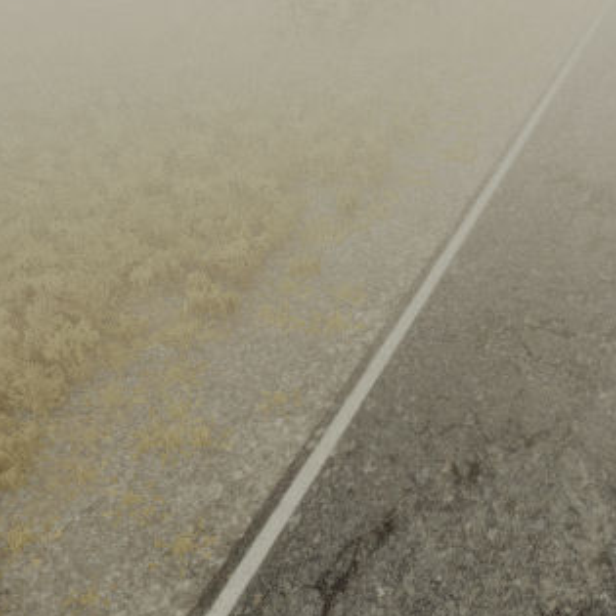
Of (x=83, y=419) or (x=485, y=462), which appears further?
(x=83, y=419)

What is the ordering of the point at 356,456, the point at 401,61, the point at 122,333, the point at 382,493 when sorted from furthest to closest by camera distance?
the point at 401,61, the point at 122,333, the point at 356,456, the point at 382,493

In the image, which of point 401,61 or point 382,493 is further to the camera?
point 401,61

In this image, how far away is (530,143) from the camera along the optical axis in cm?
1244

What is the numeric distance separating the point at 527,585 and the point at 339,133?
10.2 m

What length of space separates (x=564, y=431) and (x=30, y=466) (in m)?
5.47

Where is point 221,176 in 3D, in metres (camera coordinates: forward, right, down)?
(11.67, -1.57, -2.28)

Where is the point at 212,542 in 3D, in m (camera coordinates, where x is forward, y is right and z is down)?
(5.39, -0.87, 2.13)

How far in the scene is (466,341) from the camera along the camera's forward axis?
295 inches

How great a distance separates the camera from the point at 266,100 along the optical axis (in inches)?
583

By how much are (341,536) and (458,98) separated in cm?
1221

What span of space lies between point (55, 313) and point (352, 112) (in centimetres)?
915

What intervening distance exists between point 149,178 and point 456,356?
6.87 meters

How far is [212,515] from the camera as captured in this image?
18.8ft

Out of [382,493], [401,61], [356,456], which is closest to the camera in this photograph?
[382,493]

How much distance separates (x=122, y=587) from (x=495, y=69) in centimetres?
1563

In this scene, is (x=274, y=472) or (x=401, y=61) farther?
(x=401, y=61)

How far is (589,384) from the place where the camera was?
674 centimetres

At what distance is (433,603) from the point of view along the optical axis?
15.4ft

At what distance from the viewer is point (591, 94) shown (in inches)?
568

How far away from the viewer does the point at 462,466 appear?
19.3 feet

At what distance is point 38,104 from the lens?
14706 mm

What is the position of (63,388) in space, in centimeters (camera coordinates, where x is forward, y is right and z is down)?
(708, -283, 95)
